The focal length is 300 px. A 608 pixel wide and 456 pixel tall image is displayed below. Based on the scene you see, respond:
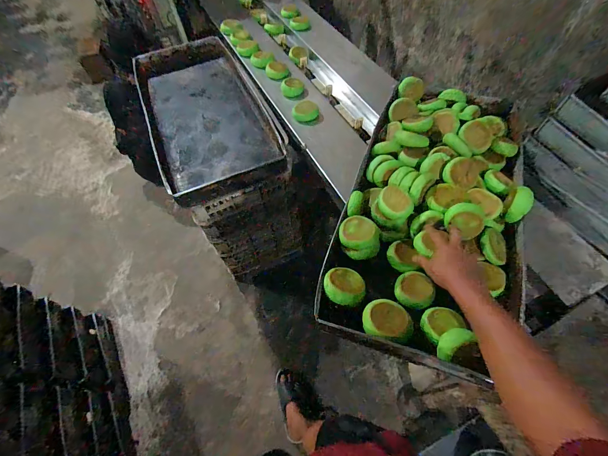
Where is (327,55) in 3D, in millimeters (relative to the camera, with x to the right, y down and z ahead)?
(108, -785, 1354)

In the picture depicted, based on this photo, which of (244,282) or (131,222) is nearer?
(244,282)

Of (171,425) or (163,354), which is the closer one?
(171,425)

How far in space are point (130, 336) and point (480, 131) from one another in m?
1.733

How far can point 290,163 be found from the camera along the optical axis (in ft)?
3.773

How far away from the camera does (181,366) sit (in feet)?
4.696

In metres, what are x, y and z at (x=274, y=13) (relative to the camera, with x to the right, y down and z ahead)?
(-0.142, -1.043, 1.457)

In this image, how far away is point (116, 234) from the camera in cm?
186.5

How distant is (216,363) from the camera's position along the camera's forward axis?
4.703ft

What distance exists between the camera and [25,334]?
1051 mm

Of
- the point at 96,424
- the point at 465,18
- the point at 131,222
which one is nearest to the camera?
the point at 96,424

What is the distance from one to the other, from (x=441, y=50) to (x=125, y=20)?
6.078 ft

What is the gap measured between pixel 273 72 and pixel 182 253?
1145mm

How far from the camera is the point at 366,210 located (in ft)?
2.486

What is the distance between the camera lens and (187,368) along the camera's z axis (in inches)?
56.10

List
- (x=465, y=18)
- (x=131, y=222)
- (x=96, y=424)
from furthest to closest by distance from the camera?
(x=131, y=222) → (x=465, y=18) → (x=96, y=424)

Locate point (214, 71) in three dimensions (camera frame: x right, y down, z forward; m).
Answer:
(-0.379, -0.665, 1.274)

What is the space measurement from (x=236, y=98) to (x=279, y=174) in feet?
1.087

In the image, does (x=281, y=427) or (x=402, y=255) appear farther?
(x=281, y=427)

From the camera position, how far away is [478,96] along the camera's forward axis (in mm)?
1419

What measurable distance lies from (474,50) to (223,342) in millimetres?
1834

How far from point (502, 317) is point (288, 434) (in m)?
1.075

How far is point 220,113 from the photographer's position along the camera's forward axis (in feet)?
3.606
